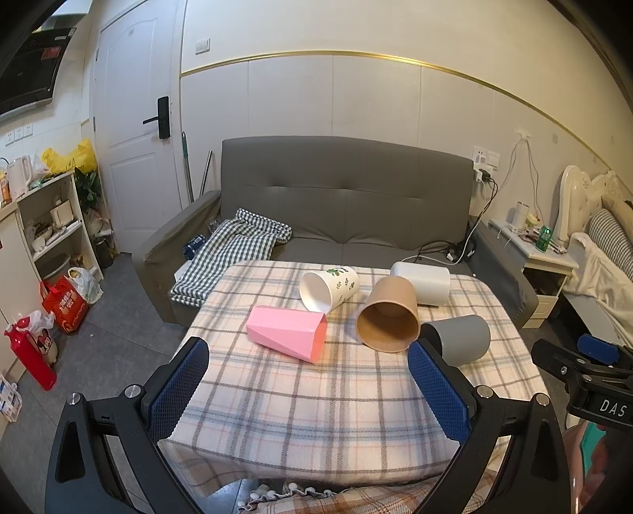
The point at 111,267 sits 56in from the camera.
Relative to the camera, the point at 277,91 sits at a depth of 35in.
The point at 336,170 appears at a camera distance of 37in.
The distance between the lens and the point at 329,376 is 11in.
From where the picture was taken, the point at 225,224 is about 37in away.
